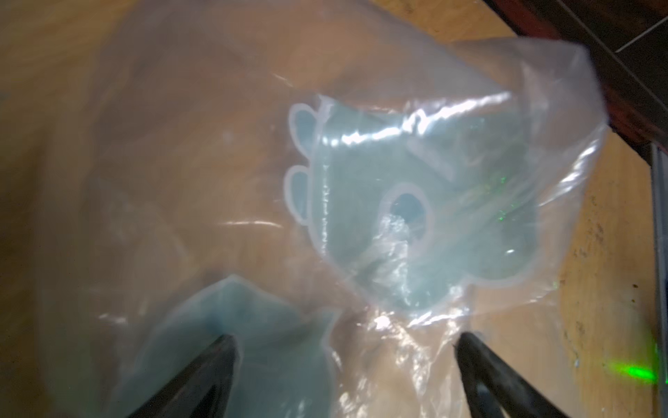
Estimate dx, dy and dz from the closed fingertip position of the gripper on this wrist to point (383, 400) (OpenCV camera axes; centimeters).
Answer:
(2.1, 4.3, 2.9)

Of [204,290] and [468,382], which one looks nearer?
[468,382]

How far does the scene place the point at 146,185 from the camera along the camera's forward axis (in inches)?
4.56

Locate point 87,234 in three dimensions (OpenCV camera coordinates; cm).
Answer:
(-11.3, 1.0, 10.3)

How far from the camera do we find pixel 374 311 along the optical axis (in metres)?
0.136

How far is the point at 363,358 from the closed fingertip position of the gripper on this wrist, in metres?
0.040

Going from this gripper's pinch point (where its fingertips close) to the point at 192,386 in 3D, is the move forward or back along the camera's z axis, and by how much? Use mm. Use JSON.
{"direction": "back", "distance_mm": 26}

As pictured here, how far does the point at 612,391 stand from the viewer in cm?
18.8

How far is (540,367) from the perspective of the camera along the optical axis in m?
0.170

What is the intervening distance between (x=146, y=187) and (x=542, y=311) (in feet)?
0.915

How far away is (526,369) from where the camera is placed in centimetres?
16.5

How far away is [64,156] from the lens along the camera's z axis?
4.27 inches

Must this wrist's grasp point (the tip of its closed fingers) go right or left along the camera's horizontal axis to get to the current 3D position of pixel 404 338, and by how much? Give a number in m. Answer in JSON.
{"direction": "right", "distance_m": 0.037}

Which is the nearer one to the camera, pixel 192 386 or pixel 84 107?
pixel 192 386

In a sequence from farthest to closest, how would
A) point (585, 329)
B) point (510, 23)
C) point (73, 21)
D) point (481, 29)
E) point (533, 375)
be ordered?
point (510, 23), point (481, 29), point (585, 329), point (533, 375), point (73, 21)

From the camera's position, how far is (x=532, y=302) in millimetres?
184

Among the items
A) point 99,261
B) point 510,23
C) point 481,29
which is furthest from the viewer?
point 510,23

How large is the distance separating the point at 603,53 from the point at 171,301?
52.9 cm

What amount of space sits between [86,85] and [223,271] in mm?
114

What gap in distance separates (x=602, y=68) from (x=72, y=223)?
0.558m

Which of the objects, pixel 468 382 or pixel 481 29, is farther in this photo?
pixel 481 29

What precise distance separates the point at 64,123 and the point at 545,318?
1.066 ft

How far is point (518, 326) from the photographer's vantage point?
0.173 meters

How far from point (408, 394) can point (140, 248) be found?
0.505 feet

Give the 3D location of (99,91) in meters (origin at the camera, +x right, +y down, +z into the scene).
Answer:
(-0.126, -0.058, 0.121)

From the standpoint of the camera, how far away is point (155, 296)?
0.105 metres

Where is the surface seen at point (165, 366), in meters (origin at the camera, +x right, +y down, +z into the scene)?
(-0.075, 0.062, 0.099)
